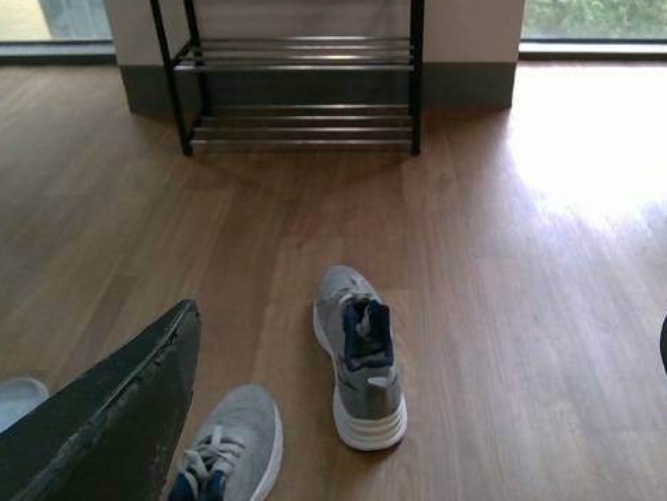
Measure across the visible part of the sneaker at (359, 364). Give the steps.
Physical size ≈ 22.8 cm
Edge pixels: (342, 266), (374, 450)
Size in the image = √((374 − 342)² + (450 − 266)²) = 187 px
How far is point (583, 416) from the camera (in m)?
0.648
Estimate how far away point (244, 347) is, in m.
0.726
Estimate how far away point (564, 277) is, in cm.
83.6
